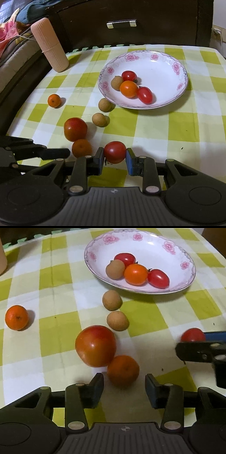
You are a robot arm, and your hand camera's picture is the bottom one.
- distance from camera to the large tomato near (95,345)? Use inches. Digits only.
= 5.9
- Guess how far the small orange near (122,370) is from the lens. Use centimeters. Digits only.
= 14.6
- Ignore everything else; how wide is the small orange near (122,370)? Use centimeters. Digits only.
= 2.9
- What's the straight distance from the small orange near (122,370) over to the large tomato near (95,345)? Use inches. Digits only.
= 1.4
